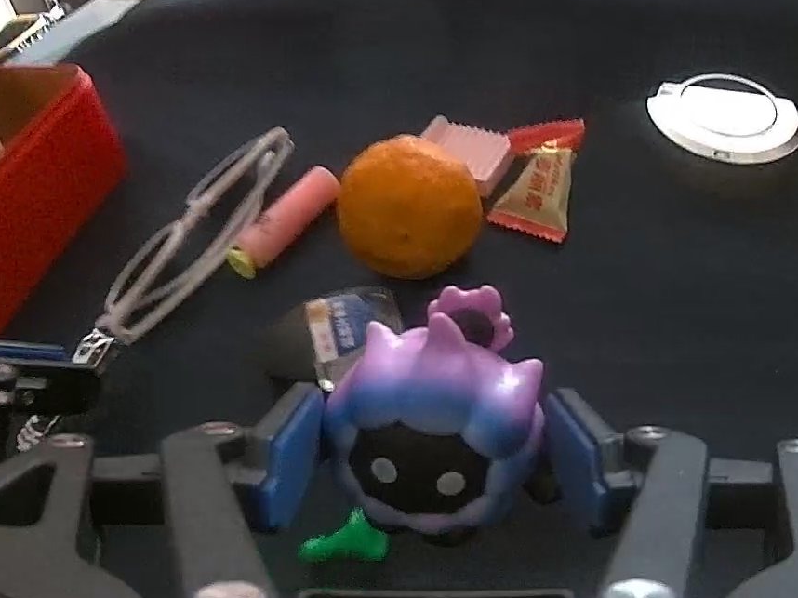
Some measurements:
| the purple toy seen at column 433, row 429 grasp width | 1.8 inches |
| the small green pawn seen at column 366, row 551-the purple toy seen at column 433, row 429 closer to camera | the purple toy |
